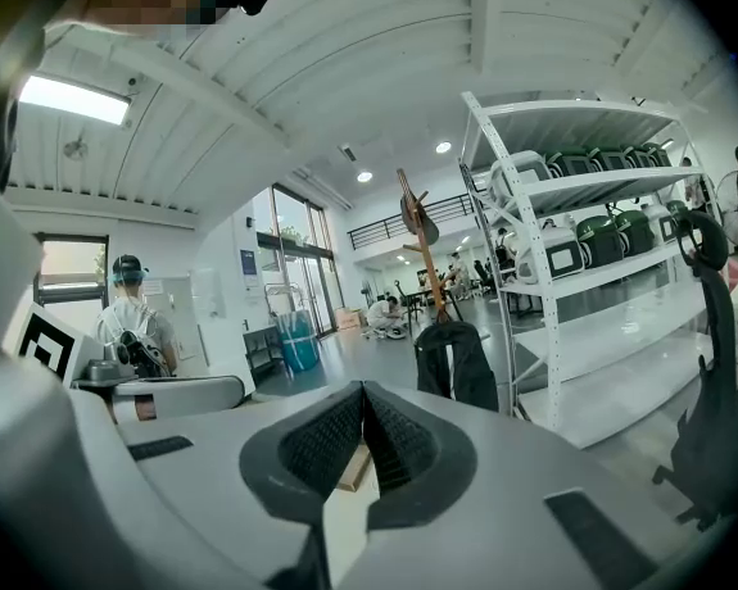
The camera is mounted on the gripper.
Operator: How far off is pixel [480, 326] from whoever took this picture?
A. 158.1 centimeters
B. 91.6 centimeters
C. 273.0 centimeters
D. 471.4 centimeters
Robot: C
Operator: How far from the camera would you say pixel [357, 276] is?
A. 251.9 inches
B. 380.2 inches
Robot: A
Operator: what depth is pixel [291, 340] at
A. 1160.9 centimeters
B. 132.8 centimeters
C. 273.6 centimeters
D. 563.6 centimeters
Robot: C
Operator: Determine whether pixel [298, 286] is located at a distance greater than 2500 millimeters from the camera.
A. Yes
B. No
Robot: A
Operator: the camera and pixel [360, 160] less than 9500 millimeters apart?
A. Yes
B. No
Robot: A
